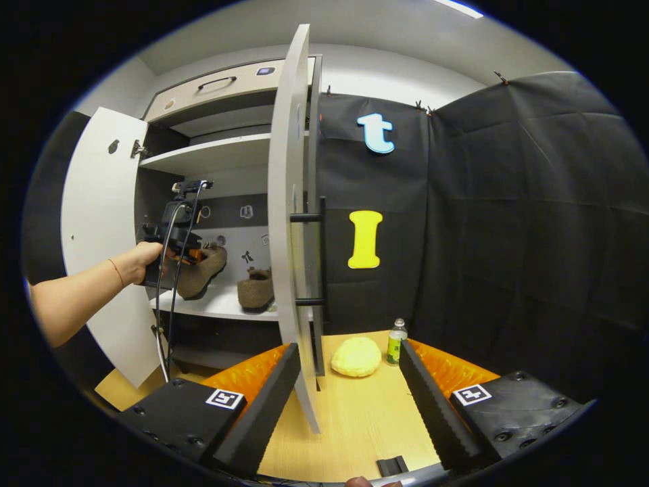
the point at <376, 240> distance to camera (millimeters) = 1091
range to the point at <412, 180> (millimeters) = 1060
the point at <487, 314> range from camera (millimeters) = 634
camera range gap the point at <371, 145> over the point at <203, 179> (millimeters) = 313
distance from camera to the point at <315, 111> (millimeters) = 389
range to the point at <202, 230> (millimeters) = 715
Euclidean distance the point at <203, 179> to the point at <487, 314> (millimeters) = 1251
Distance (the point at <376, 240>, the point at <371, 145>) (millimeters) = 576
